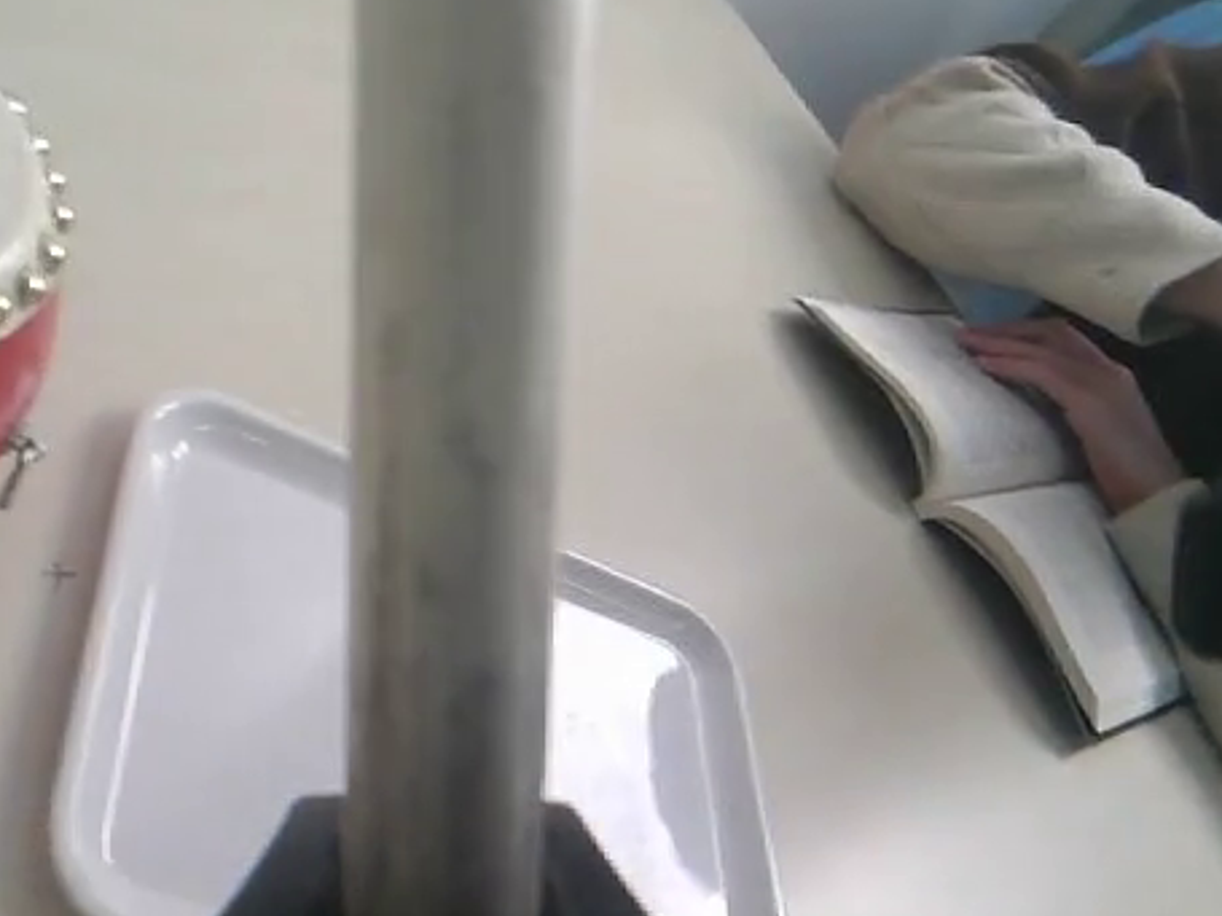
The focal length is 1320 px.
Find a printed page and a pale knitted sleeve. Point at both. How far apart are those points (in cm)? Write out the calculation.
Printed page: at (1043, 535), depth: about 69.8 cm
Pale knitted sleeve: at (995, 192), depth: about 80.3 cm
Offset in the image plane: about 20.9 cm
Depth offset = 80.3 - 69.8 = 10.5 cm
Distance = sqrt(offset in the image plane^2 + depth offset^2) = sqrt(20.9^2 + 10.5^2) = 23.4 cm
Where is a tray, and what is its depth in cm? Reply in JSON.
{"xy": [208, 702], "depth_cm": 38.6}
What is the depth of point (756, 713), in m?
0.527
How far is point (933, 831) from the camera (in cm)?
54.8
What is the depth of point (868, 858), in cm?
51.6
